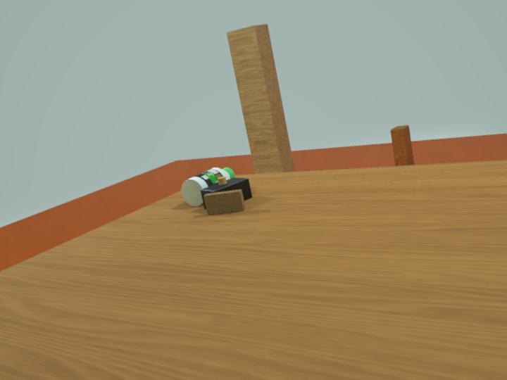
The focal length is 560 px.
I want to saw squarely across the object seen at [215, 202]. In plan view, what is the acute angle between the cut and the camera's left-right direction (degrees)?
71
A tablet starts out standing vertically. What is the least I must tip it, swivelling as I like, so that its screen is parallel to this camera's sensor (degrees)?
13
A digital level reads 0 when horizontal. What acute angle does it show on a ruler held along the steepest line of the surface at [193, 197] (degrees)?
90
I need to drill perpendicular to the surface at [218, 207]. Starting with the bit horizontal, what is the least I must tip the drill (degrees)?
0
